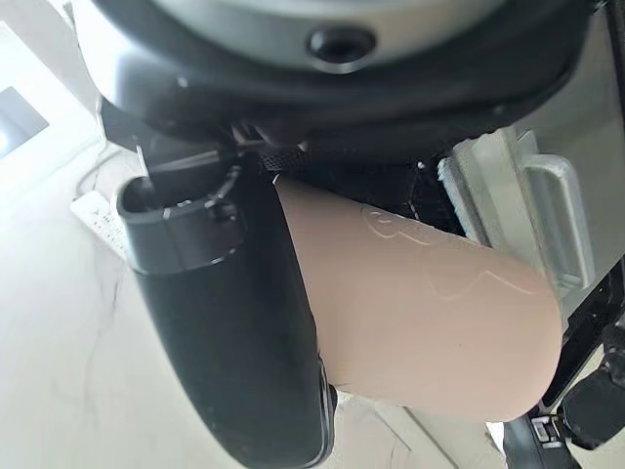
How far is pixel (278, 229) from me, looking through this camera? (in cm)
6.8
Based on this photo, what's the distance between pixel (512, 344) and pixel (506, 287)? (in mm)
19
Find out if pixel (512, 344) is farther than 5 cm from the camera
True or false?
true
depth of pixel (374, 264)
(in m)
0.092
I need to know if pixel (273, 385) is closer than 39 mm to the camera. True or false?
false
